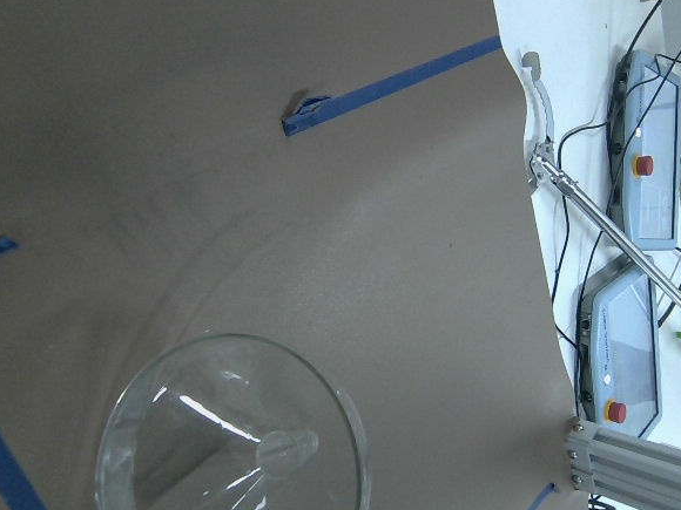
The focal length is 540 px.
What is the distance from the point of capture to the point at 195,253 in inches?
10.11

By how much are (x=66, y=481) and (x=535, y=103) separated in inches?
23.62

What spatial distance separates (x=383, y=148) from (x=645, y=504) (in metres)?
0.399

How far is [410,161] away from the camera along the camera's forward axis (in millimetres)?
351

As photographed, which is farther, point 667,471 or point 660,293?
point 660,293

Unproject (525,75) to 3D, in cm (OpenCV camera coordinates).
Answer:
(21.3, -20.7, 62.1)

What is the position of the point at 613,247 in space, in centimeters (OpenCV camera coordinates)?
(40.7, -1.1, 80.3)

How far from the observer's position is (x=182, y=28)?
24.5 cm

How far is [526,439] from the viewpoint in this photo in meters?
0.466

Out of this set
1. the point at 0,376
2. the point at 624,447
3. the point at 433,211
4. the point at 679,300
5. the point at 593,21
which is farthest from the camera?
the point at 679,300

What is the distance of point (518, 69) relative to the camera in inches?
24.11

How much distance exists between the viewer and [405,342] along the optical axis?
14.10 inches

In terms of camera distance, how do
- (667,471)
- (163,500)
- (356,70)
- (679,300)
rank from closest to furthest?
(163,500) < (356,70) < (667,471) < (679,300)

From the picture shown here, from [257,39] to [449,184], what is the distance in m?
0.169

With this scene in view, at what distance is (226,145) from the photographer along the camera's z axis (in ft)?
0.866

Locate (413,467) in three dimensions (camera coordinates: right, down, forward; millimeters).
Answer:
(50, 145, 371)

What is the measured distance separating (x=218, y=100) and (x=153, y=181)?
51 millimetres

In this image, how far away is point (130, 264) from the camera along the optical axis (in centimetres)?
23.8

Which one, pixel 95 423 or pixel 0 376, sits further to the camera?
pixel 95 423

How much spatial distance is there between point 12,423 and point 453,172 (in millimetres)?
292

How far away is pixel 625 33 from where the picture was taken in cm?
80.1

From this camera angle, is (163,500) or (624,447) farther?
(624,447)

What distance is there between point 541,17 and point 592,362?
0.449m
